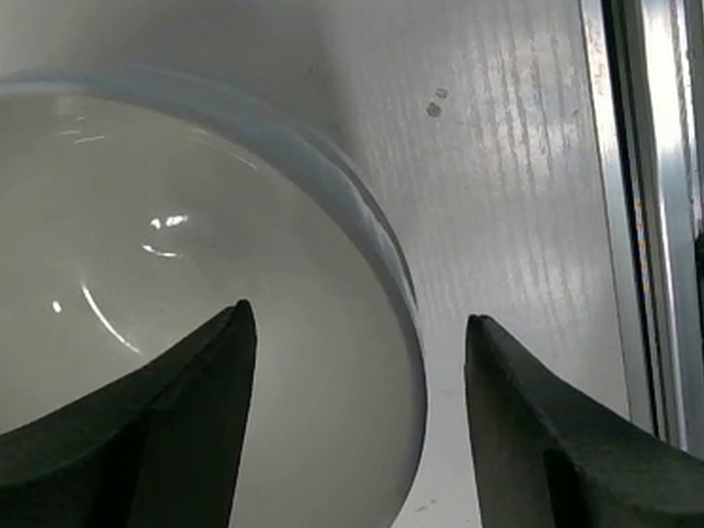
Camera-wise, the white bowl at x=69, y=332 or point x=381, y=519, which is closer?
=> point x=381, y=519
Camera-wise, point x=279, y=35 or point x=441, y=483, which is closer?
=> point x=279, y=35
Camera-wise, point x=619, y=256 or point x=309, y=254, which is closer?
=> point x=309, y=254
